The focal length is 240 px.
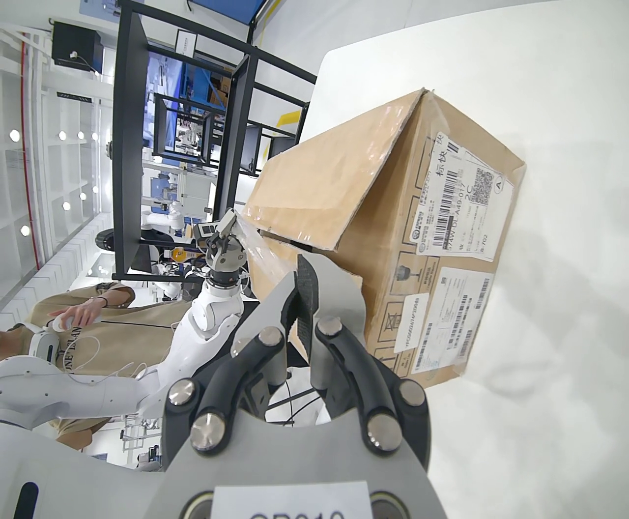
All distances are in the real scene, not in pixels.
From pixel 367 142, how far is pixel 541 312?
220 millimetres

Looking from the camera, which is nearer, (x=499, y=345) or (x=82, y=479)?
(x=499, y=345)

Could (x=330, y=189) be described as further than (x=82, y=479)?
No

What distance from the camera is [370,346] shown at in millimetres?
175

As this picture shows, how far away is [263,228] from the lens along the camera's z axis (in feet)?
0.828

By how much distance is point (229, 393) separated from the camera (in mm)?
66

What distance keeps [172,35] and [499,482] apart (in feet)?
13.327

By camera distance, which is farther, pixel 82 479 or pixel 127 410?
pixel 127 410

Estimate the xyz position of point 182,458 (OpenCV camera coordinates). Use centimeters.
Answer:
(-3.0, 5.0, 5.6)

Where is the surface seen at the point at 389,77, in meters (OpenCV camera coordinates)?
(0.139, -0.295, 0.380)

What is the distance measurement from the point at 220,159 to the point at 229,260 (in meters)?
0.706

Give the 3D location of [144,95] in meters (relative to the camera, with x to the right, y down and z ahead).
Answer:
(-0.582, -0.577, 0.820)

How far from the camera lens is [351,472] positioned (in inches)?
2.19

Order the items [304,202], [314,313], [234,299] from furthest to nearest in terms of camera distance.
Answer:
[234,299] → [304,202] → [314,313]

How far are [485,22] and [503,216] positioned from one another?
0.234 metres

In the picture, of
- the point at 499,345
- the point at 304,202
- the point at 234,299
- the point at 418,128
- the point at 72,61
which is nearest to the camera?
the point at 418,128

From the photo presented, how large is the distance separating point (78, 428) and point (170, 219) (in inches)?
44.99

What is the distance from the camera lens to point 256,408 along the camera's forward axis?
7.7cm

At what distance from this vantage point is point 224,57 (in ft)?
9.200

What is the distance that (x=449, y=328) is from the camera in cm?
22.0

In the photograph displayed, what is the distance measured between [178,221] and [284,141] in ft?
3.131

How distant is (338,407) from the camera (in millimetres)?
79

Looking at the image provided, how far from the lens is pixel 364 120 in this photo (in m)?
0.157
